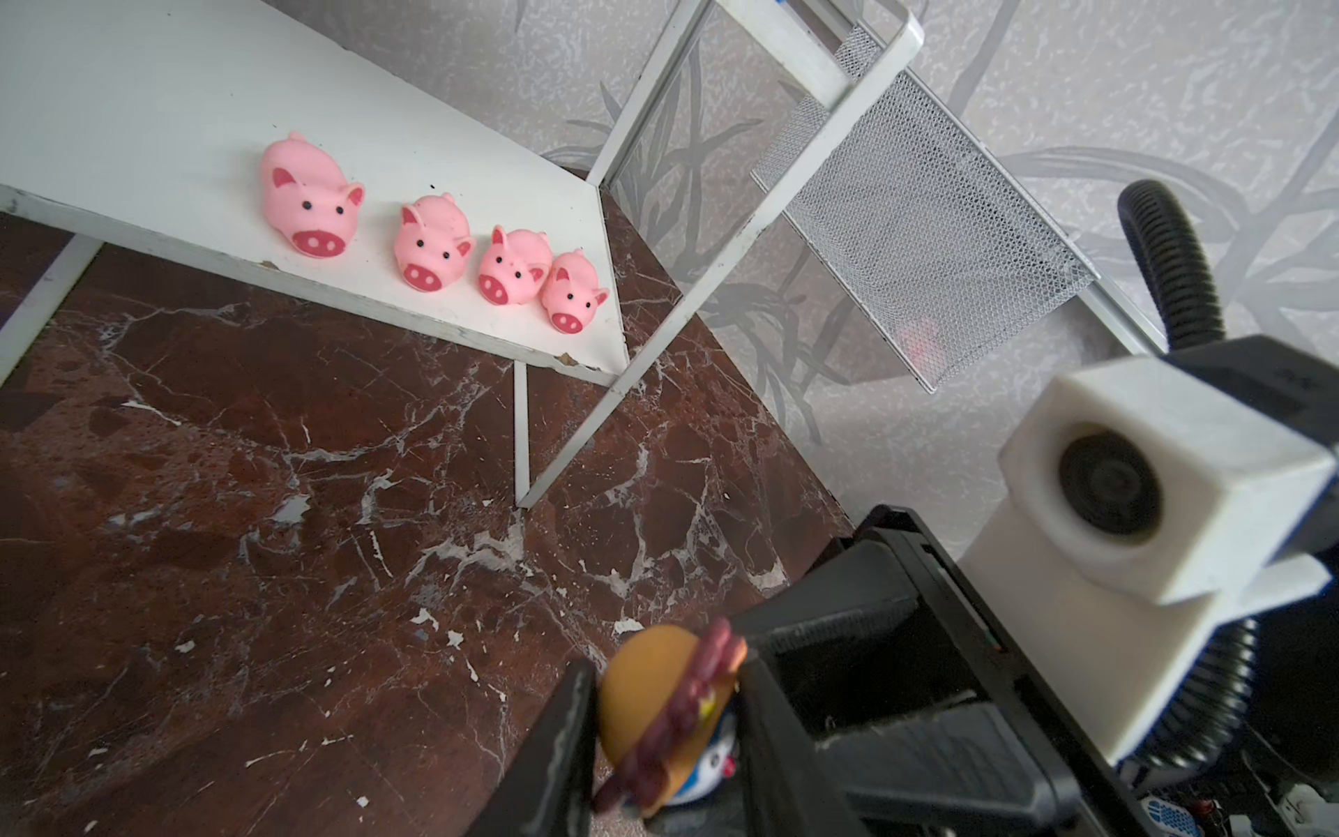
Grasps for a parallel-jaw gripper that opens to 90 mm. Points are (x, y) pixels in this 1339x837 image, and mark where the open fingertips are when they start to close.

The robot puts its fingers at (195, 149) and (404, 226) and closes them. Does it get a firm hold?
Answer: No

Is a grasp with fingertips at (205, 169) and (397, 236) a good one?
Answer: No

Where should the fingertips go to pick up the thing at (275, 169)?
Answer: [[208, 211], [375, 204]]

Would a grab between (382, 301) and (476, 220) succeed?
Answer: Yes

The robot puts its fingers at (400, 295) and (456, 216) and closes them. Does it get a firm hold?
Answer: Yes

